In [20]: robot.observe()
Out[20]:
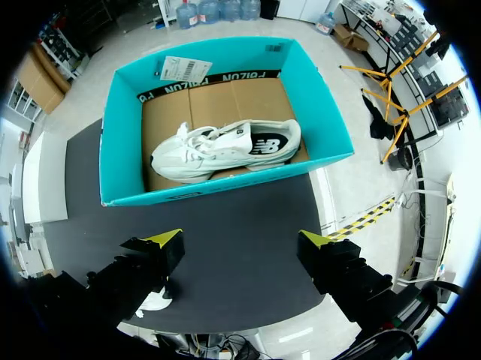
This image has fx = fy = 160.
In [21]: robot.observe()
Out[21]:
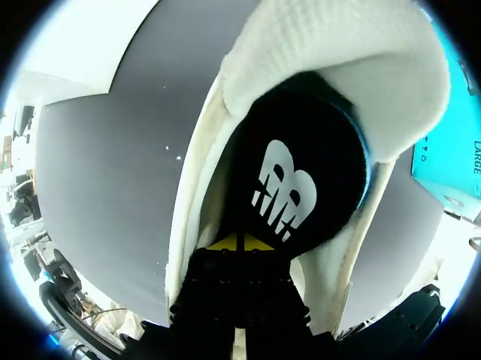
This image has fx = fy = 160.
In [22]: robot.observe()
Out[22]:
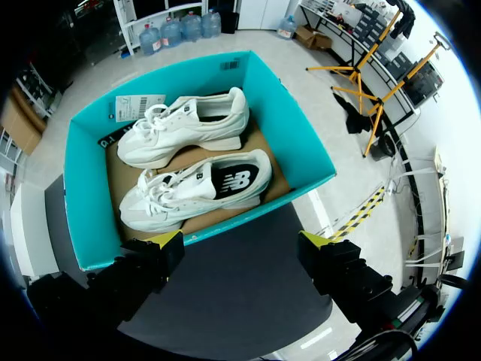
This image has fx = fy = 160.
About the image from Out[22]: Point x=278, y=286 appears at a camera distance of 0.282 m.
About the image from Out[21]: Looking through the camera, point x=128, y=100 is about 0.120 m away.
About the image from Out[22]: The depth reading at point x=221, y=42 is 1.579 m.
